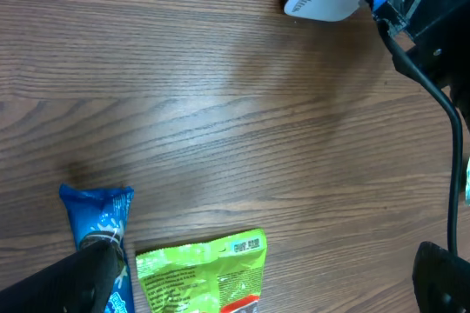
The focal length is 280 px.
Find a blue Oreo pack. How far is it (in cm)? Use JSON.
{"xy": [97, 207], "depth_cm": 25.0}
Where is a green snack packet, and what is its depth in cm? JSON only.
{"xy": [200, 277], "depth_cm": 30.1}
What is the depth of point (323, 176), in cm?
37.1
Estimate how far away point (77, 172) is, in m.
0.269
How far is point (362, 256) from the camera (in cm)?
40.3
